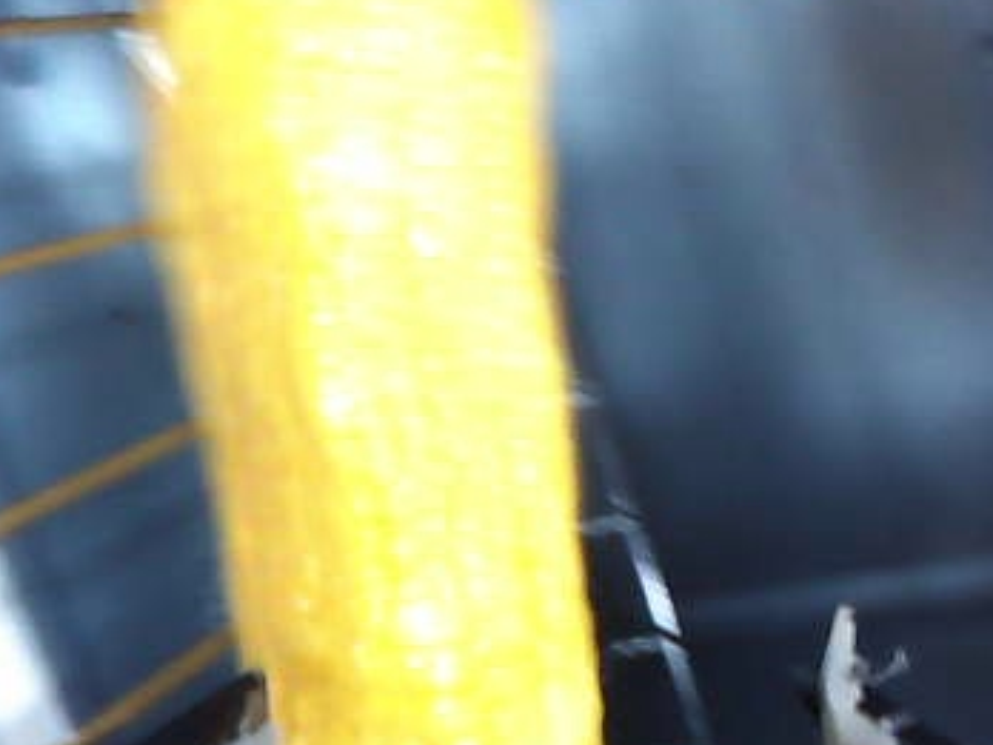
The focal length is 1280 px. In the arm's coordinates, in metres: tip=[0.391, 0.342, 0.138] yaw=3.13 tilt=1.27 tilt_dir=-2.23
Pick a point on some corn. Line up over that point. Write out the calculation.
Corn: pixel (380, 435)
Where the gripper would land: (558, 706)
Error right in the image ≈ -0.029 m
Error up in the image ≈ 0.019 m
Image right, in the arm's axes = (cos(yaw), sin(yaw)) = (cos(3.13), sin(3.13)) = (-1.000, 0.012)
Image up, in the arm's axes = (-sin(yaw), cos(yaw)) = (-0.012, -1.000)
Move = error right * image right + error up * image up = -0.029 * (-1.000, 0.012) + 0.019 * (-0.012, -1.000) = (0.029, -0.019) m
Target = tip + move = (0.391, 0.342) + (0.029, -0.019) = (0.420, 0.323) m
Distance to move = sqrt(0.029^2 + (-0.019)^2) = 0.035 m
Already lined up (within 0.02 m)? 0.035 >= 0.02, so no
